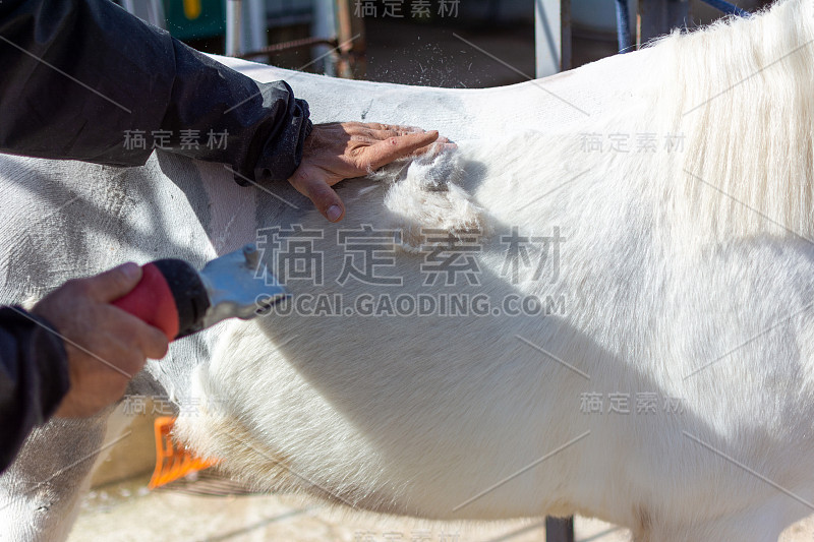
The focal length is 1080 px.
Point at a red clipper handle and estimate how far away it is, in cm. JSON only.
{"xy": [153, 302], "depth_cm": 104.0}
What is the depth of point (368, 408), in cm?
131.1
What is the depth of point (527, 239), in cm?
130.3
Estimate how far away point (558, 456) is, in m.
1.320
